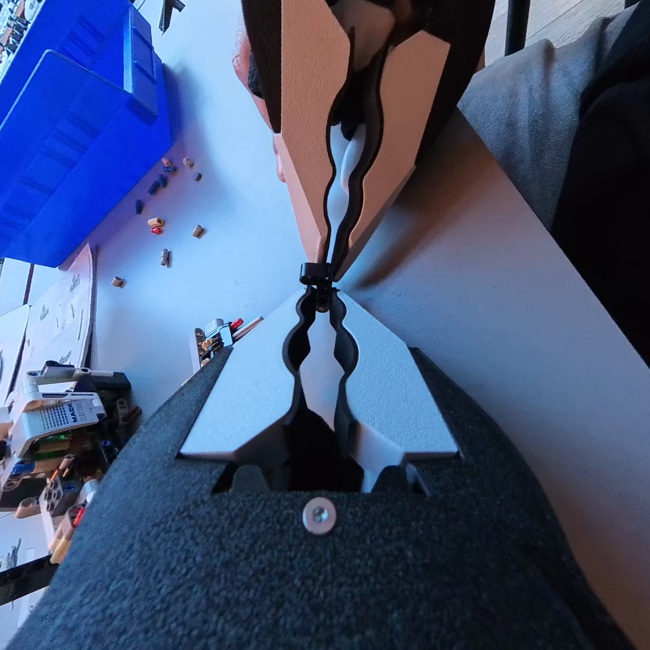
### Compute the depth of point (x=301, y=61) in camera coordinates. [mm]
roughly 99 mm

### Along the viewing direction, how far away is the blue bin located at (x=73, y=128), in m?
roughly 0.255 m

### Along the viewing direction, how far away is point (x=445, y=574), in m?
roughly 0.043 m

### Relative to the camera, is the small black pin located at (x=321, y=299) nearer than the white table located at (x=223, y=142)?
yep

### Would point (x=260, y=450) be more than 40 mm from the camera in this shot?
yep

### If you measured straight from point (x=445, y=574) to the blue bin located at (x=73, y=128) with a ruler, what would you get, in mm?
roughly 396 mm

